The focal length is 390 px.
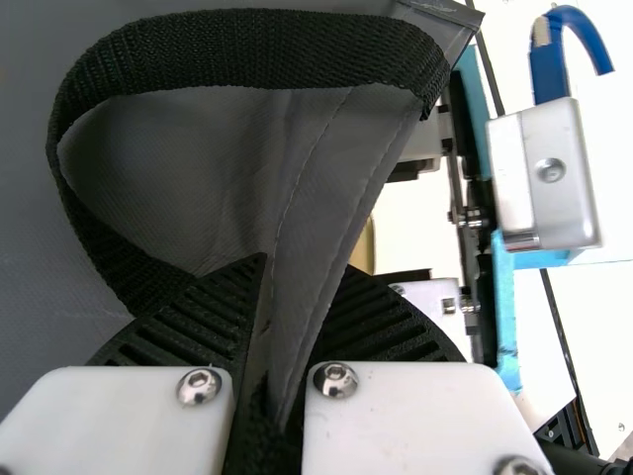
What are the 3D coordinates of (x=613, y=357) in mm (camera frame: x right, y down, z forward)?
(464, 197, 596)

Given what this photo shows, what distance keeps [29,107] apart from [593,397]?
72.2 centimetres

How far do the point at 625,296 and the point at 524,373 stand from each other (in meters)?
0.30

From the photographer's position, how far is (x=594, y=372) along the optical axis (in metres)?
0.56

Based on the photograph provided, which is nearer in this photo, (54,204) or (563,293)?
(54,204)

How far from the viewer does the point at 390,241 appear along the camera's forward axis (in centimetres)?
39.7

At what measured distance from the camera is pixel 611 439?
57.0cm

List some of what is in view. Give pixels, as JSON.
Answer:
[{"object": "black handle", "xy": [247, 47]}]

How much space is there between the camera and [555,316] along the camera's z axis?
53.0 cm

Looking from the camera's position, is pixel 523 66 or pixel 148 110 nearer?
pixel 148 110

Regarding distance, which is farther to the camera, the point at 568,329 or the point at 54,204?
the point at 568,329

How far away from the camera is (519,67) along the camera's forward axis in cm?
56.2

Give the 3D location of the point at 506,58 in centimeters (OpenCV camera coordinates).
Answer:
(27.3, -24.8, 54.9)

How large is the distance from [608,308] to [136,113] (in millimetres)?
714

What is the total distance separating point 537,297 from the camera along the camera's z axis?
51.3cm

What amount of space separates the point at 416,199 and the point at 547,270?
252mm

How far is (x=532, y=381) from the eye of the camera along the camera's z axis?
0.49m

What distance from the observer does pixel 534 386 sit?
19.30 inches
